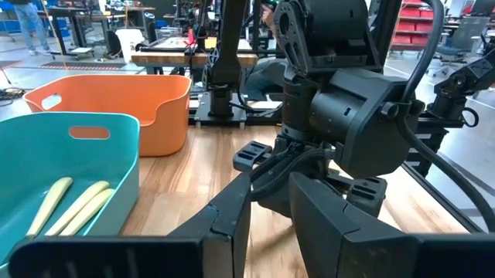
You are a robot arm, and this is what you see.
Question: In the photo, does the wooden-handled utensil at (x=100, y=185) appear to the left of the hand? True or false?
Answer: true

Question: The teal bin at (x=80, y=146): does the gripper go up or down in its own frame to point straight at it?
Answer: down

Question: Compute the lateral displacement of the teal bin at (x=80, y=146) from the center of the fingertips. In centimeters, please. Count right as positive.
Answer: -27.5

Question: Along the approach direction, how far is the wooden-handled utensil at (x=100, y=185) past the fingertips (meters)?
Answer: 0.241

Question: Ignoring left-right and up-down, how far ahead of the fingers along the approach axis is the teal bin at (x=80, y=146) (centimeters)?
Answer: 26.4

